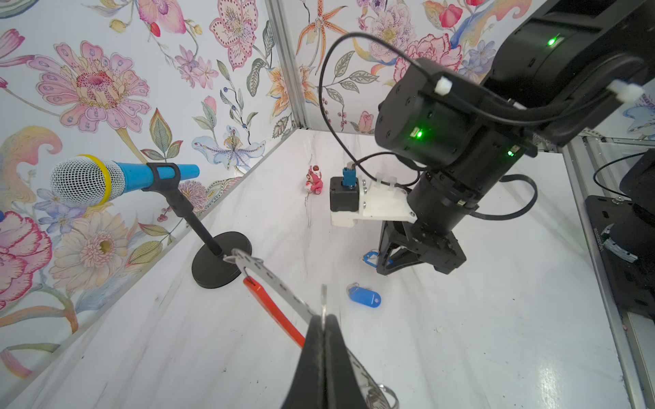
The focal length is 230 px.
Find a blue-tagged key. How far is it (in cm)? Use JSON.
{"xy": [362, 296], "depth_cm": 35.4}
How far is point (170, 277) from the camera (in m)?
0.450
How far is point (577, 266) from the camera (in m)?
0.331
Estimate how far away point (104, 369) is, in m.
0.348
